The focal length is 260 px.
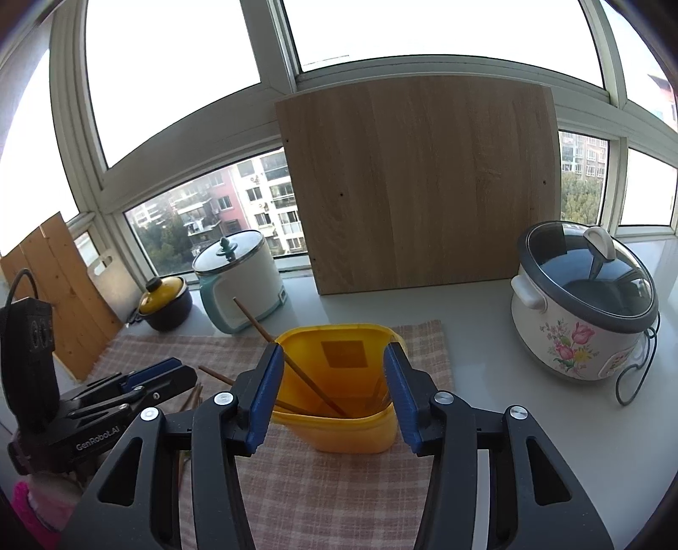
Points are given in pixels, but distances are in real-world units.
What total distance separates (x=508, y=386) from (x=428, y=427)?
0.329 m

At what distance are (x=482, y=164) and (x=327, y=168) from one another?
0.283m

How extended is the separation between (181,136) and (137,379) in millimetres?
546

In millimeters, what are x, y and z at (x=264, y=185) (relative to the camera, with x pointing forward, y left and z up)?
(588, 170, 235)

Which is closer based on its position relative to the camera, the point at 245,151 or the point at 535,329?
the point at 535,329

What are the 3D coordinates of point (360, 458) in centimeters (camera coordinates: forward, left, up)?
(27.0, -3.3, -22.1)

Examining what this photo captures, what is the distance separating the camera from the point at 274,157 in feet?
1.766

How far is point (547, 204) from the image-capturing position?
375 mm

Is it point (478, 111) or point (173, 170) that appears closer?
point (478, 111)

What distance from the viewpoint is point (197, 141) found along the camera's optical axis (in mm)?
461

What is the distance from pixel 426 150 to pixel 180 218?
0.675m

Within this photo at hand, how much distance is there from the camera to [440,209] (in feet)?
1.425

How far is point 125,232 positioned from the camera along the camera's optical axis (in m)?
0.665

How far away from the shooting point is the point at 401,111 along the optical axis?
36.5 cm

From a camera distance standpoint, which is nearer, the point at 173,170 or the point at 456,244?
the point at 456,244

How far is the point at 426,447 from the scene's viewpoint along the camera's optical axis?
2.58 inches

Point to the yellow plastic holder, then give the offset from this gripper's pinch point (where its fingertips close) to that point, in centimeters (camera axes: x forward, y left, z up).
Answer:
(348, 423), offset (5.6, -1.1, -7.7)

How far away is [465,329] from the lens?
399 millimetres
